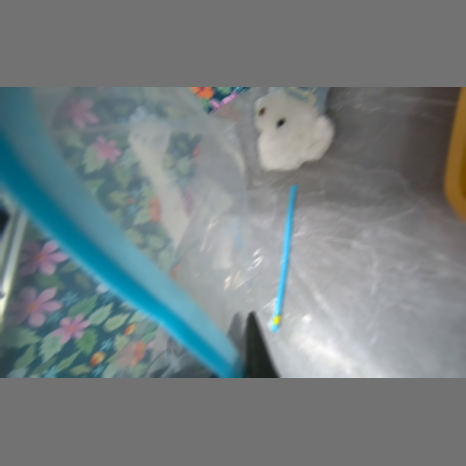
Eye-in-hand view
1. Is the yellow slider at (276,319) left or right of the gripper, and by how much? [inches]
right 2.6 inches
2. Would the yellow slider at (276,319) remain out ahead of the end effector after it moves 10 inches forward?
nope
